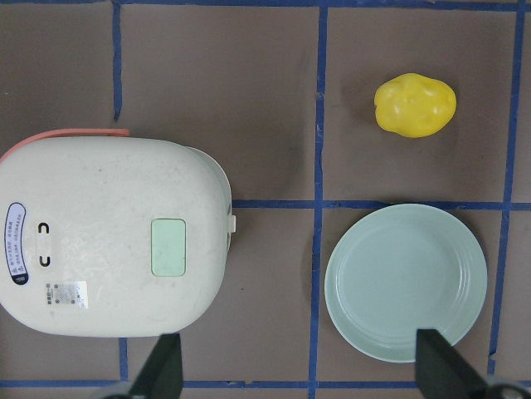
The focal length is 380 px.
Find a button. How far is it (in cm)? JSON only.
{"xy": [168, 232], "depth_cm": 29.0}
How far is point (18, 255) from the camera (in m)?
0.29
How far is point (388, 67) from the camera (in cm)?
45.9
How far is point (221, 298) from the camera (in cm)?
48.9
